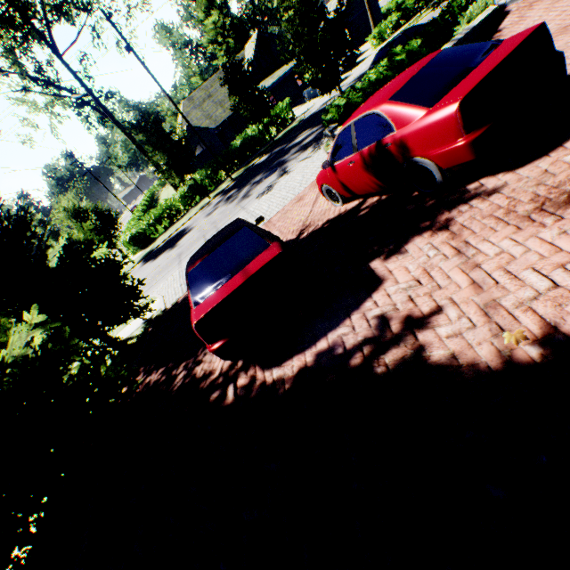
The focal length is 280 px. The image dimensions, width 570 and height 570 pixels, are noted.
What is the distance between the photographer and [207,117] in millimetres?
33250

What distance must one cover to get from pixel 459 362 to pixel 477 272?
1.03 meters

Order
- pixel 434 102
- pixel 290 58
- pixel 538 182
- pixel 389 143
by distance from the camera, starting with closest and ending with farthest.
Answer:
1. pixel 538 182
2. pixel 434 102
3. pixel 389 143
4. pixel 290 58

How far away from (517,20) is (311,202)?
7.51m

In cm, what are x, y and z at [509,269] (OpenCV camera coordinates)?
(211, -15, 268)

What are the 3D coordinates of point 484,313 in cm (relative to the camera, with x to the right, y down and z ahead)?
(179, 26, 255)

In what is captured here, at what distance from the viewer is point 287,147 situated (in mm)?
19984

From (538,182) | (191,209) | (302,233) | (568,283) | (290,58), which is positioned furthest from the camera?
(191,209)

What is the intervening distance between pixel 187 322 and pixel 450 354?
7.31 metres

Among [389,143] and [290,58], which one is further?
[290,58]

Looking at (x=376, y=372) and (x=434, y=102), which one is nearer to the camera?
(x=376, y=372)

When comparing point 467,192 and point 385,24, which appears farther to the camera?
point 385,24

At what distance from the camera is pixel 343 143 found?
5539 millimetres

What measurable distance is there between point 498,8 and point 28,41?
2613 centimetres

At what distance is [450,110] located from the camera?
340 centimetres

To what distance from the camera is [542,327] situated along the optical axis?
2162 millimetres

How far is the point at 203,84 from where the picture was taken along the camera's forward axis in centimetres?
3494

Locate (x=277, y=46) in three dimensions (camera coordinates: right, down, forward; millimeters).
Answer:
(-852, -26828, 32094)

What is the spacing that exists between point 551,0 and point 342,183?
7876mm

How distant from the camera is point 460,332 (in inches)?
102

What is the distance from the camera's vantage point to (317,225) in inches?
285

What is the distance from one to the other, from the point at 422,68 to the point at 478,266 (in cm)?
321

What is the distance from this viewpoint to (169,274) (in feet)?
49.5
